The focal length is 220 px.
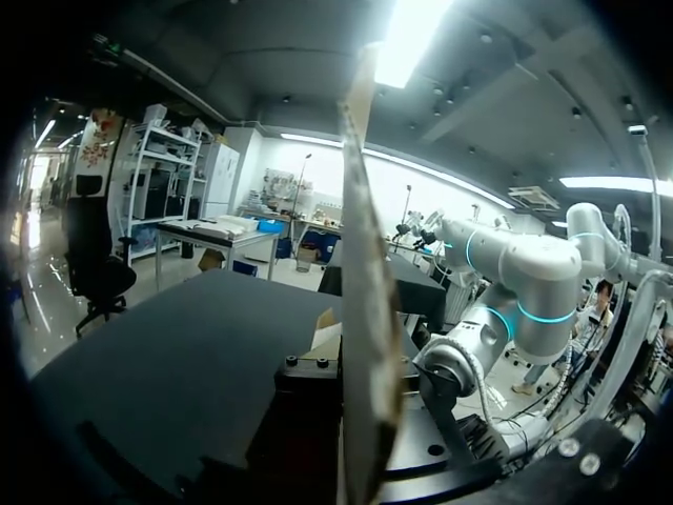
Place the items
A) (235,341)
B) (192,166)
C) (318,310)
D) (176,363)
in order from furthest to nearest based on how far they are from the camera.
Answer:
(192,166), (318,310), (235,341), (176,363)

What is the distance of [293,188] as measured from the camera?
14.742ft

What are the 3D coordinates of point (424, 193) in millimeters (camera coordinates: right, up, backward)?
(1712, 1481, -4520)

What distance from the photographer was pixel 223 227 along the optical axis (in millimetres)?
1354

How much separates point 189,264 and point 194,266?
11.0 cm

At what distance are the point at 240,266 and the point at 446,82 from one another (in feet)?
11.68

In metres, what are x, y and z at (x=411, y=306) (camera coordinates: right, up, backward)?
(0.383, -0.274, -1.248)

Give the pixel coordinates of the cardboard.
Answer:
[357,264]

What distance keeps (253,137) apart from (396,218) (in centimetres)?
347.6

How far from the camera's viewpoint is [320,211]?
454.3 centimetres

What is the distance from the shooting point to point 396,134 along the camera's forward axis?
154.20 inches

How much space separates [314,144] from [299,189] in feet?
3.57

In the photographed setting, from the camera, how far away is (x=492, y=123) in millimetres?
2582

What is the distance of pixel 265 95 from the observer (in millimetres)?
3369

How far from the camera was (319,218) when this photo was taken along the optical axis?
451.6 cm

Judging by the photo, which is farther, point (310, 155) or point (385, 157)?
point (385, 157)

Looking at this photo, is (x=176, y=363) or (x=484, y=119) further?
(x=484, y=119)

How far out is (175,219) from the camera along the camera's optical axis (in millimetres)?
2456
